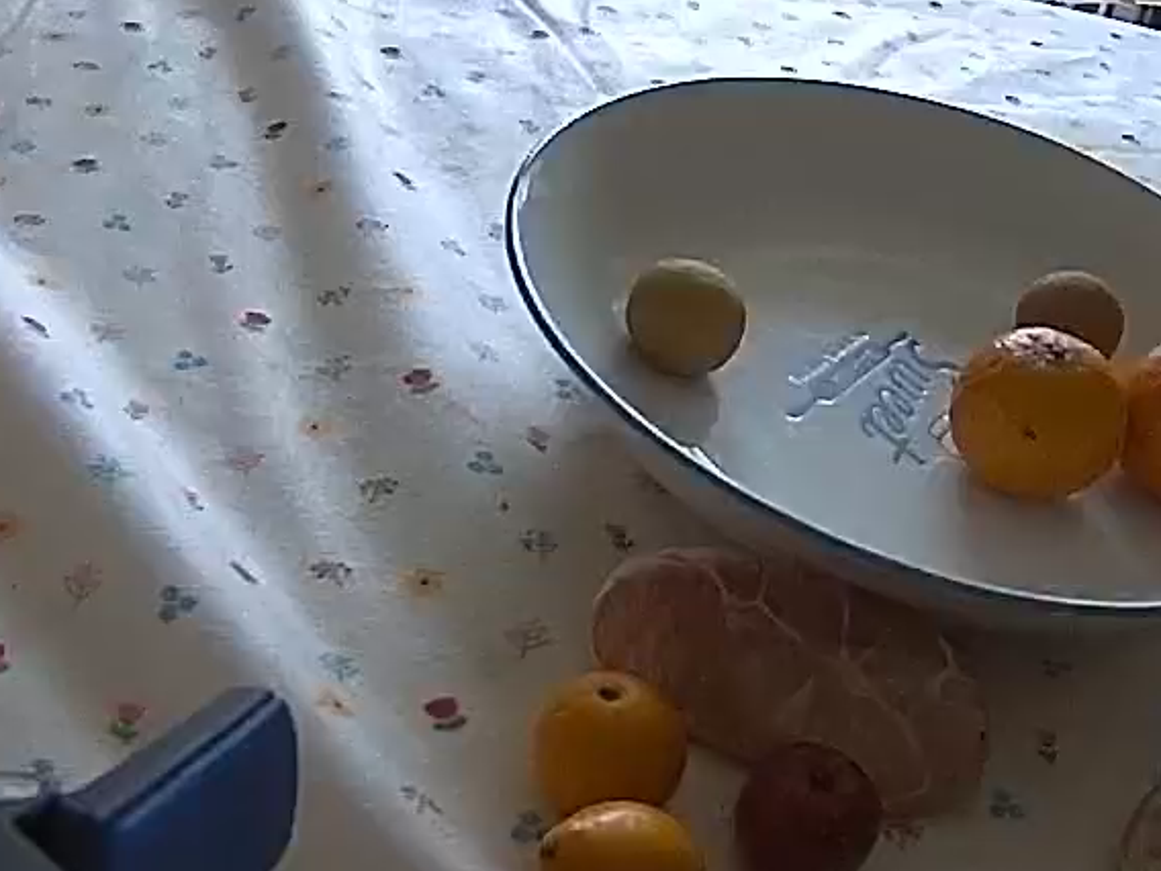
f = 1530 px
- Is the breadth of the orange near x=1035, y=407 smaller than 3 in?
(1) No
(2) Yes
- (2)
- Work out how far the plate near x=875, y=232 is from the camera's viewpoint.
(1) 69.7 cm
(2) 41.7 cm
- (2)
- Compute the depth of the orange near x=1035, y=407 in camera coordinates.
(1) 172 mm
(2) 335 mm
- (2)
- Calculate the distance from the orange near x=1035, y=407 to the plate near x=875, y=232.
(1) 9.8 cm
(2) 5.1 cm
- (1)
